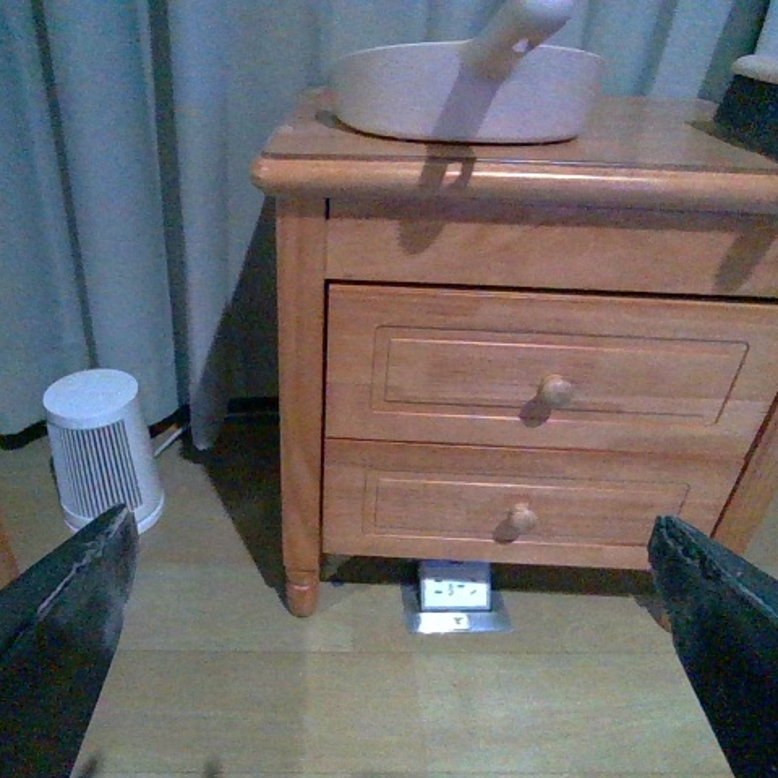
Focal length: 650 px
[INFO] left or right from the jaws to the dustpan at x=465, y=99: Right.
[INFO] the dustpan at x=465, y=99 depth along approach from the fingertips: 405 millimeters.
